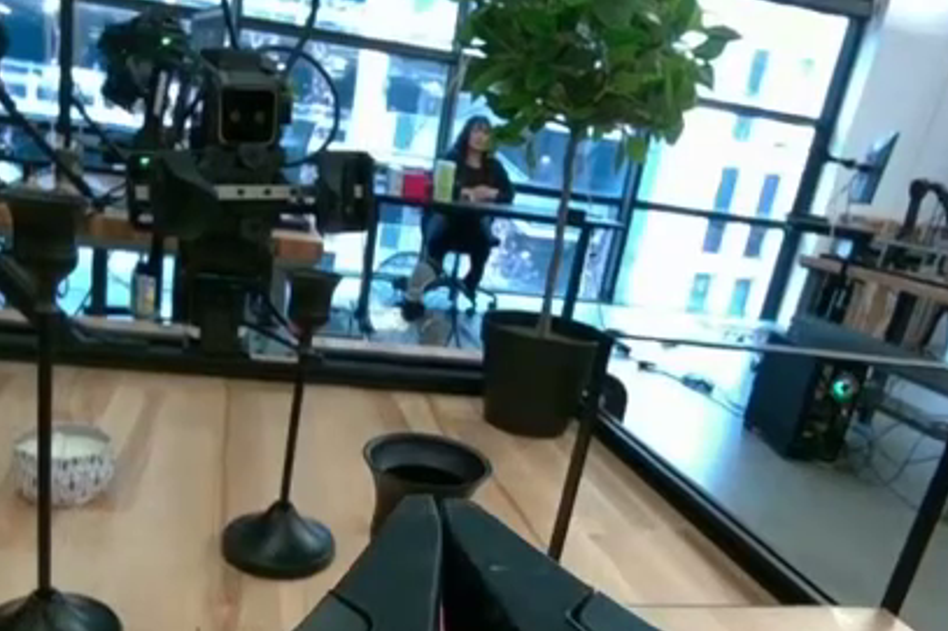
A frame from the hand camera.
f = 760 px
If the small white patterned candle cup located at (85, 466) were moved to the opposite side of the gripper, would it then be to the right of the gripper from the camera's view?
yes
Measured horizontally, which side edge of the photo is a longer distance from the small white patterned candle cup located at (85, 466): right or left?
right
